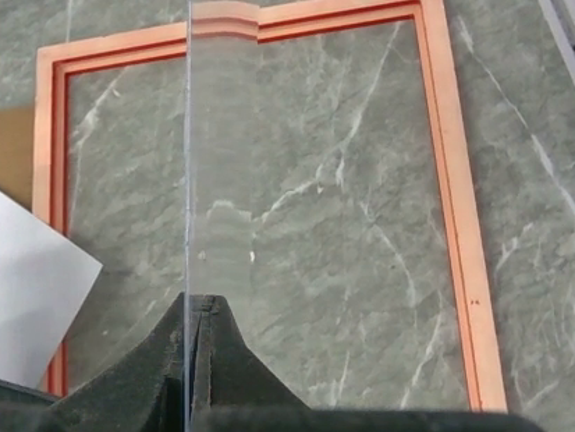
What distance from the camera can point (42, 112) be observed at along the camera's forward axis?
19.75 inches

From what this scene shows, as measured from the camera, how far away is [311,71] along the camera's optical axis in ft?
1.614

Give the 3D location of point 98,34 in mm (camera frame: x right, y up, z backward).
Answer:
(-169, 162, -525)

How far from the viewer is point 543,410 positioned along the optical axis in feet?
1.361

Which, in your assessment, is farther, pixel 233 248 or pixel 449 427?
pixel 233 248

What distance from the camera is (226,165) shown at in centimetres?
47.8

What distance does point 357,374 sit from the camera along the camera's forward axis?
433 mm

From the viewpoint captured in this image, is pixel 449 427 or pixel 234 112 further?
pixel 234 112

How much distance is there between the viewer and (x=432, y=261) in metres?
0.446

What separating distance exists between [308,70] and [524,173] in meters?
0.180

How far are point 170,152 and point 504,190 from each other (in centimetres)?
25.6

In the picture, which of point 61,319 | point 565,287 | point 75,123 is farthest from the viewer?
point 75,123

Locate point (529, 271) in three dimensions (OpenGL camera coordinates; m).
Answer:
(0.166, -0.038, -0.437)

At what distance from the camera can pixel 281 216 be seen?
1.530 ft

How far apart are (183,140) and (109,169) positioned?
0.220 ft

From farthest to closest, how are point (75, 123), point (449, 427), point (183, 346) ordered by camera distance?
point (75, 123) > point (183, 346) > point (449, 427)

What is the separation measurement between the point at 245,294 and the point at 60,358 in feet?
0.514

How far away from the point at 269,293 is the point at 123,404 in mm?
379

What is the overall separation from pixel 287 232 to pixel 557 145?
0.203 metres

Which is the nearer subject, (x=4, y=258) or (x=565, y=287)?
(x=565, y=287)

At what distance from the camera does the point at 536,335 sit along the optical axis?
427mm

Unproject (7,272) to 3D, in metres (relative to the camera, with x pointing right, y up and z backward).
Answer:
(-0.233, -0.047, -0.479)

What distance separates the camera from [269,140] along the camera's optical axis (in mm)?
482
